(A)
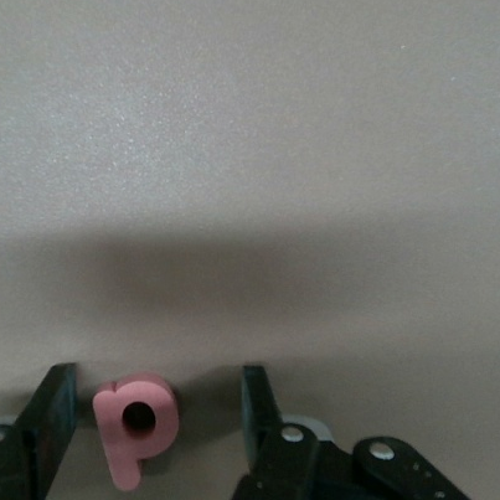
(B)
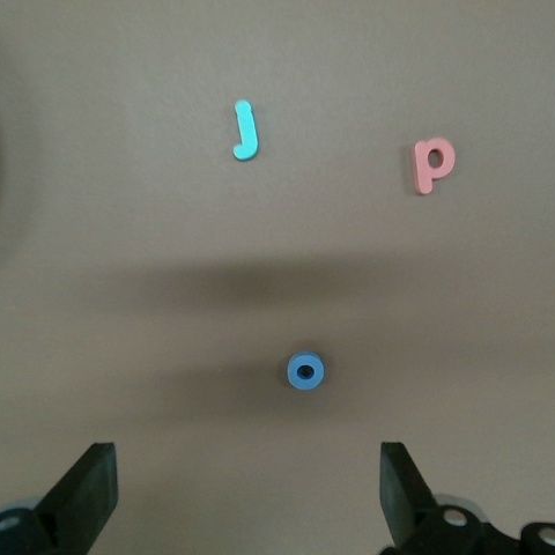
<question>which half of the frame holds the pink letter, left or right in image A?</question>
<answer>left</answer>
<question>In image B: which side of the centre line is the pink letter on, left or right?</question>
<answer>right</answer>
